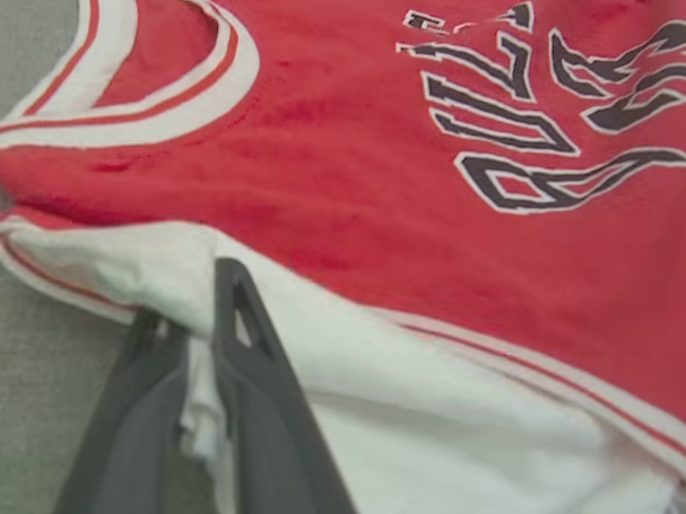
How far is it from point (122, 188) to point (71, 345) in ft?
0.140

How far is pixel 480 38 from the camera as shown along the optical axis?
9.70 inches

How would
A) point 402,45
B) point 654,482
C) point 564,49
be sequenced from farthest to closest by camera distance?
point 564,49, point 402,45, point 654,482

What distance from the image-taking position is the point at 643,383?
15.2 cm

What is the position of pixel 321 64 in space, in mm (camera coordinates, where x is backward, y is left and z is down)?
(-207, 8, -72)

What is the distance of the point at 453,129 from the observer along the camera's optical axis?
20.6cm

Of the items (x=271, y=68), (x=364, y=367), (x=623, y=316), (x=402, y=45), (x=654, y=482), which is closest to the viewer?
(x=364, y=367)

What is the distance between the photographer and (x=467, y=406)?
12.8 cm

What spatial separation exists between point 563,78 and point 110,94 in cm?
19.5

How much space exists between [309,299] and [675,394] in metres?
0.097

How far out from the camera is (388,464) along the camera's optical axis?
12.3 centimetres

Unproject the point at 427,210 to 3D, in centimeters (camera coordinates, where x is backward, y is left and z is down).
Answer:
(-17.4, -2.4, -1.4)

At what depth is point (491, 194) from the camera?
0.625ft

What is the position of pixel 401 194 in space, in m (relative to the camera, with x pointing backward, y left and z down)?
(-0.175, -0.017, -0.019)

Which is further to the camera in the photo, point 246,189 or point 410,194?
point 410,194

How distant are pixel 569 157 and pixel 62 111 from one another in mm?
177

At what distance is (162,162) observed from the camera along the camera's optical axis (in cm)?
15.0

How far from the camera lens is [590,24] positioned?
0.304 metres

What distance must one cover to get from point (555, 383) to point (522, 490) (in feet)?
0.084

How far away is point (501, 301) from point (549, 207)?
5.3 centimetres

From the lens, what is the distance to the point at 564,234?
18.3 centimetres

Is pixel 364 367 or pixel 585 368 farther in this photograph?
pixel 585 368

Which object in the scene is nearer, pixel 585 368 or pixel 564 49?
pixel 585 368
